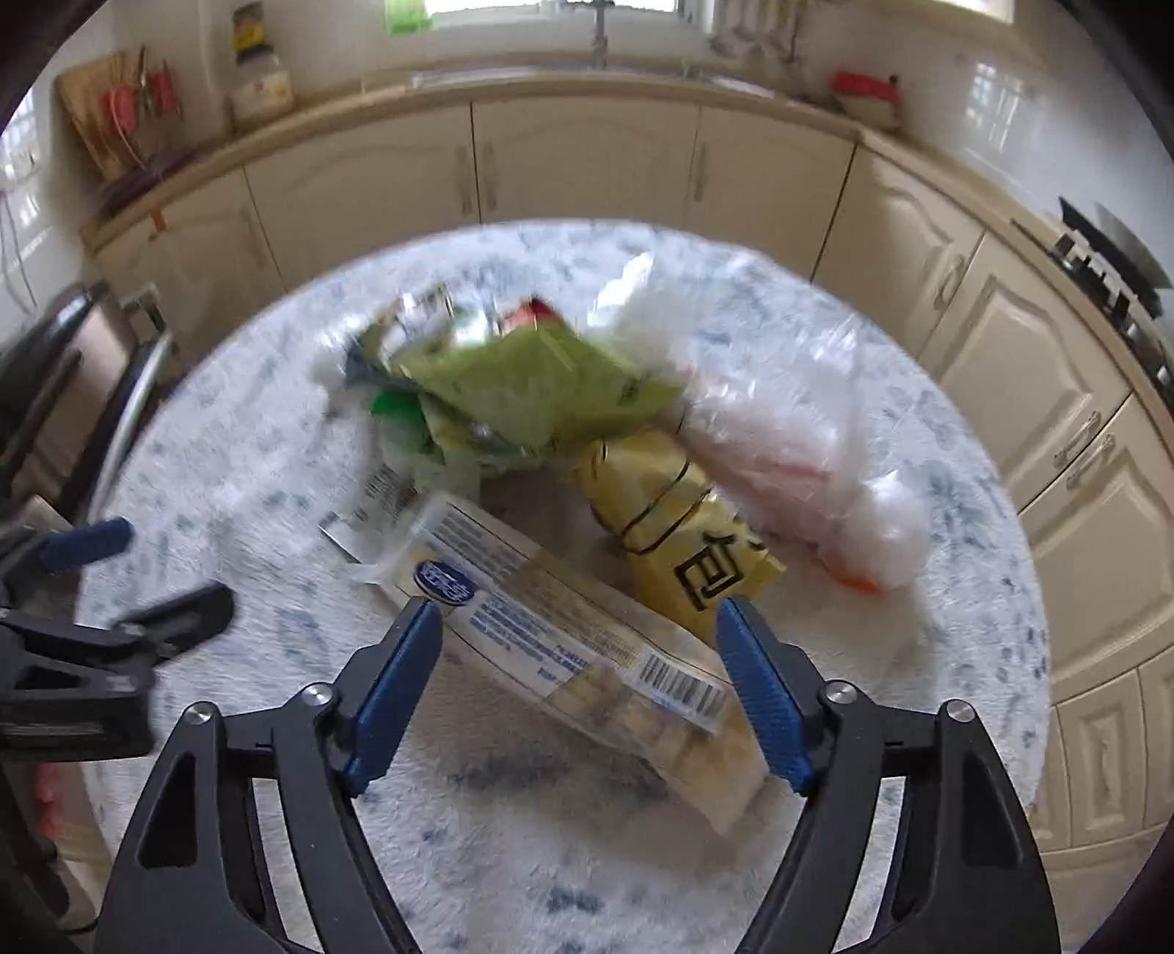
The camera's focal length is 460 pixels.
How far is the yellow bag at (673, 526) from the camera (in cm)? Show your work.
Real size ~ 3.5 cm
Endpoints: (627, 567), (714, 491)
Size in the image = sqrt((714 - 627)**2 + (567 - 491)**2) = 116 px
Depth = focal length * real size / size in the image = 460 * 3.5 / 116 = 13.9 cm
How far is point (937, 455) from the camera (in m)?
0.20
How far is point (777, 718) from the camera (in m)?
0.07
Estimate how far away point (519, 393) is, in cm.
12.2
